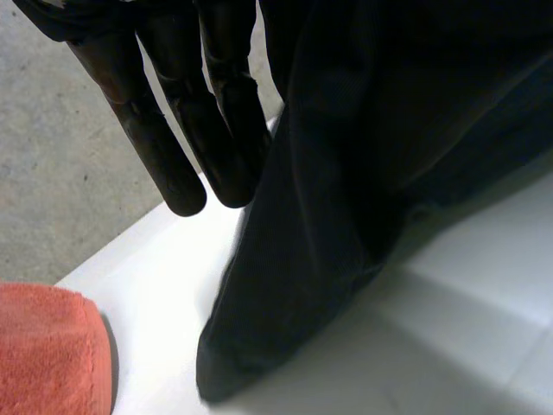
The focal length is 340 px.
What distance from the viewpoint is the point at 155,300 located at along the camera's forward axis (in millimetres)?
257

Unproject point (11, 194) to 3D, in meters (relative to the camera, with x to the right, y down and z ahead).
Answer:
(-0.377, -0.022, 0.477)

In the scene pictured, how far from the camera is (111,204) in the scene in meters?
0.54

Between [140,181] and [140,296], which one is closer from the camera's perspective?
[140,296]

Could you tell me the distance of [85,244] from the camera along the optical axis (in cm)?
52.8

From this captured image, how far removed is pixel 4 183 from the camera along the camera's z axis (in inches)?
18.55

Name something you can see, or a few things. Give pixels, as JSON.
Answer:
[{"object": "lifted cloth", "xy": [328, 215]}]

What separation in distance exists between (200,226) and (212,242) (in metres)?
0.06

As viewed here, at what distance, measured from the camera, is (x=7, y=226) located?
18.87 inches

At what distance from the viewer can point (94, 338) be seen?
0.22m

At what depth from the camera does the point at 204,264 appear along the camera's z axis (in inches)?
10.41

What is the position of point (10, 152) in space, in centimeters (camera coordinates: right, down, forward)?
(-37.2, -8.1, 46.9)

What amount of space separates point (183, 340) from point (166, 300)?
59mm

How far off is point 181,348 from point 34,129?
1.483 feet

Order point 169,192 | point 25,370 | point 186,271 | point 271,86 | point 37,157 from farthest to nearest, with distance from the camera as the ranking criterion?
1. point 271,86
2. point 37,157
3. point 186,271
4. point 25,370
5. point 169,192

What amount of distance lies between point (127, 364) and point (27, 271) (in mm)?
404

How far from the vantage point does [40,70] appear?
47.1 cm

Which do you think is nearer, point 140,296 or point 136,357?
point 136,357
